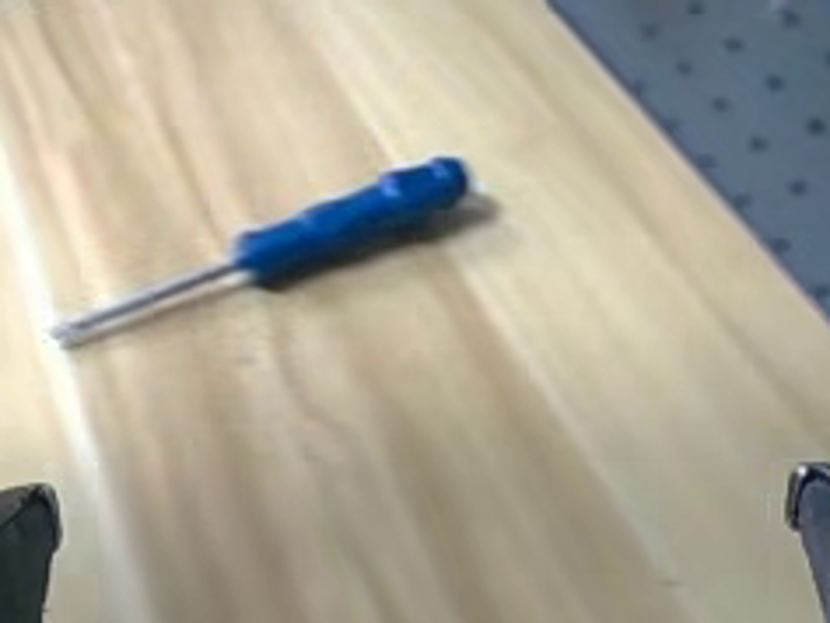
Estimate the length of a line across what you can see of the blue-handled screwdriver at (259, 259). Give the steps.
Physical span ≈ 15.1 cm
Edges: (57, 341), (466, 176)
Span in the image = √((466 - 57)² + (341 - 176)²) = 441 px
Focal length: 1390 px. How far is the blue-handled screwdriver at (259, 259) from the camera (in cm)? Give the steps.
Depth = focal length × physical span / span in the image = 1390 × 15.1 / 441 = 47.6 cm
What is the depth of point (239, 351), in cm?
45.2
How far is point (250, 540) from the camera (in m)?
0.399
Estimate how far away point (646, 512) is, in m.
0.398
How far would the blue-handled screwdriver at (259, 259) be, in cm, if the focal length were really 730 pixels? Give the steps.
Depth = focal length × physical span / span in the image = 730 × 15.1 / 441 = 25.0 cm
